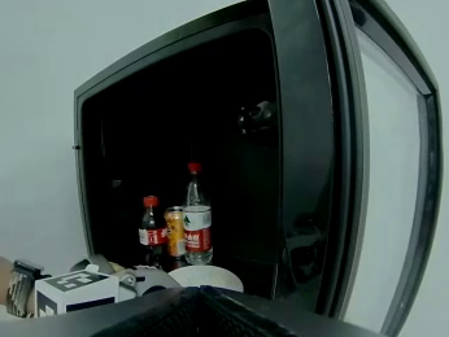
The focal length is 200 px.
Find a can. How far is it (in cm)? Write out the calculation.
Pixel: (177, 244)
Edge pixels: (174, 206), (176, 257)
Span in pixels = √((176 − 174)² + (257 − 206)²) = 51 px
True span ≈ 11.2 cm
Distance from the camera = focal length × true span / span in pixels = 200 × 11.2 / 51 = 43.9 cm
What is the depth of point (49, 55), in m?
0.437
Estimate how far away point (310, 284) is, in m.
0.112
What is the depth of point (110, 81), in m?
0.247
